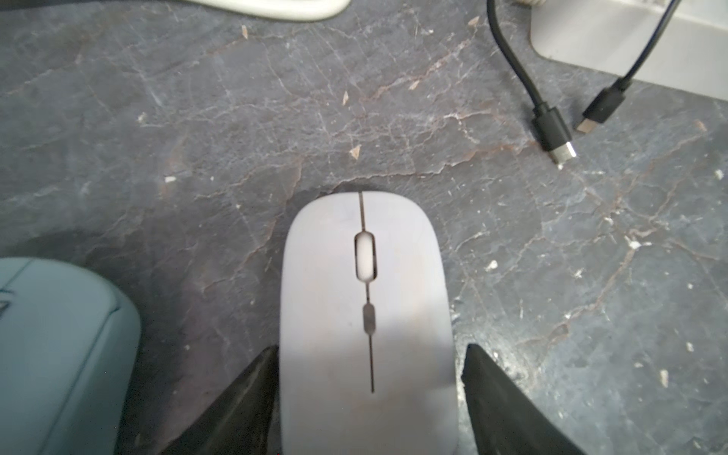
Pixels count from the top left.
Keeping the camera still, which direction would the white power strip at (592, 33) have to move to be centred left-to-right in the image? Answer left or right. Left
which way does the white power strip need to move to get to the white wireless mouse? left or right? Left
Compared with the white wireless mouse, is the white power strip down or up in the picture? Up
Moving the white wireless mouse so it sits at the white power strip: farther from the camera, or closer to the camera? Farther
